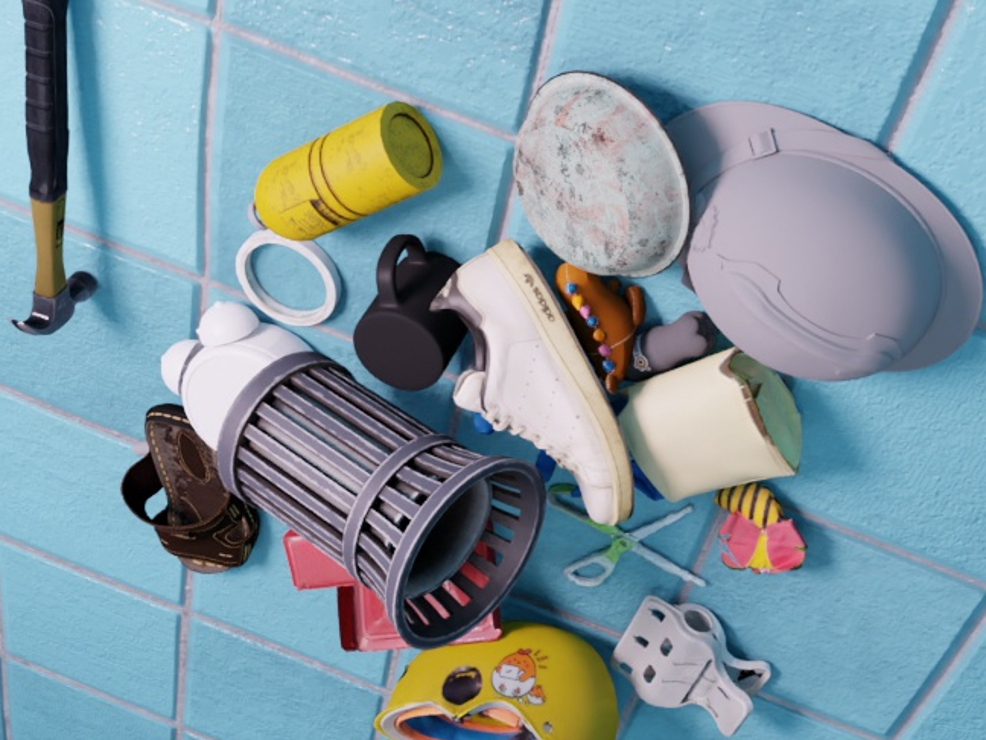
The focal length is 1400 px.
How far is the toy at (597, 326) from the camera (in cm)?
107.0
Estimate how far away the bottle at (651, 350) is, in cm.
111.2
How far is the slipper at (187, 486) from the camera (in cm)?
137.4
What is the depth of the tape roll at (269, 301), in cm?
119.3
